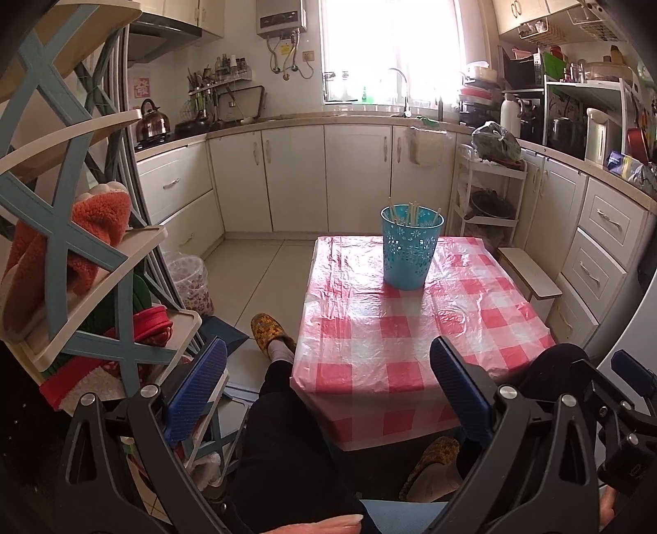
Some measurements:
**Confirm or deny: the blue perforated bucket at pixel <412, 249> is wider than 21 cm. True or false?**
False.

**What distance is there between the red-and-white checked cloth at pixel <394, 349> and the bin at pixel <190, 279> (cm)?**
85.5 cm.

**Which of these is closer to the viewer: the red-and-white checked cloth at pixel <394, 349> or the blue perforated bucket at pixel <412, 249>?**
The red-and-white checked cloth.

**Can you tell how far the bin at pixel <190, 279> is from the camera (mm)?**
927 mm.

